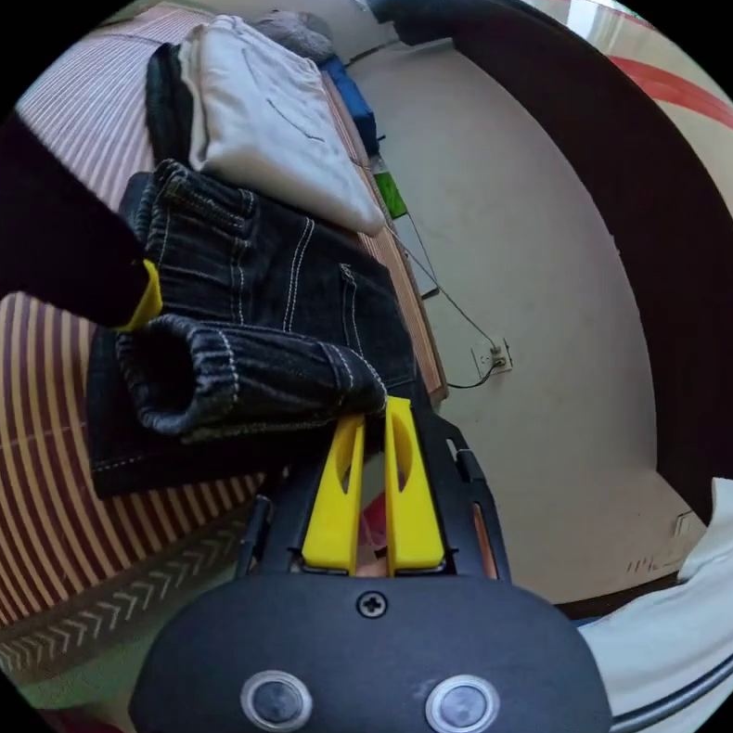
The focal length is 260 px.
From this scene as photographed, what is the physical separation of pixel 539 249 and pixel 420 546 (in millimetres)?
1104

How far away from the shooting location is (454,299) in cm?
95.8

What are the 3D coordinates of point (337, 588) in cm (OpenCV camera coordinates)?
(-0.7, 4.6, 4.1)

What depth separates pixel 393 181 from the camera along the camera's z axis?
1005 mm

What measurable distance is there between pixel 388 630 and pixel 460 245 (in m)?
1.098

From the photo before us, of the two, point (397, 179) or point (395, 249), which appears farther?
point (397, 179)

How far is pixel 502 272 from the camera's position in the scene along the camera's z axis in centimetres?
87.4

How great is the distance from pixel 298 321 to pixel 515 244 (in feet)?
3.104

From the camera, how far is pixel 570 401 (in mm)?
804

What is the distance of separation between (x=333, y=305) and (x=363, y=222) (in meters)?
0.209

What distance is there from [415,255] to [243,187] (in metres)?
0.878

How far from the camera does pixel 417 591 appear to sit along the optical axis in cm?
4.0

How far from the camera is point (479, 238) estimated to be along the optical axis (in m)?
0.897

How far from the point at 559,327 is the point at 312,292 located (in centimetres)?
92.1

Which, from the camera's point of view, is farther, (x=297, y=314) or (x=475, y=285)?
(x=475, y=285)

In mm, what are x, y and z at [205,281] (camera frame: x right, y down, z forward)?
(-126, -70, 180)

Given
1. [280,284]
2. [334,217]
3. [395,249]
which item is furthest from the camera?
[395,249]

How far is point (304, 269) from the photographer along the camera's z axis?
0.305m

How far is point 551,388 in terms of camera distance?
2.737 feet

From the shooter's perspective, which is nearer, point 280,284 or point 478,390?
point 280,284

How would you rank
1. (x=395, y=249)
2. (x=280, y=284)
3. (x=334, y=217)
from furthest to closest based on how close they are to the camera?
(x=395, y=249)
(x=334, y=217)
(x=280, y=284)

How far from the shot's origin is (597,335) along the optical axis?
28.99 inches

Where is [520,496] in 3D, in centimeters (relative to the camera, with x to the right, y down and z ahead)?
(63.6, 51.2, 85.7)
